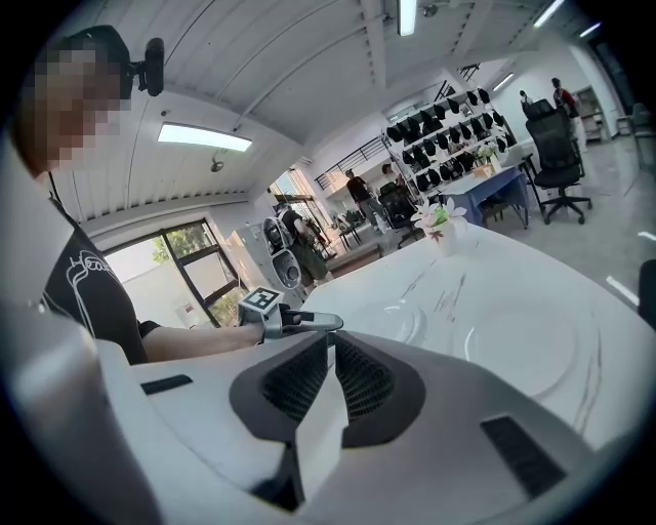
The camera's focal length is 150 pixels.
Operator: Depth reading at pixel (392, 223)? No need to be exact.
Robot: 9 ft
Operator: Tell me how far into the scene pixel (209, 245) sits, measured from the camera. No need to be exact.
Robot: 9 ft
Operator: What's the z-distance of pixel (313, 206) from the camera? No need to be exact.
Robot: 17 ft
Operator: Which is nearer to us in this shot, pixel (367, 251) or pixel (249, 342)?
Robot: Pixel (249, 342)
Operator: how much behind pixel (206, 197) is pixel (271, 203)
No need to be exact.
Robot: 6 ft
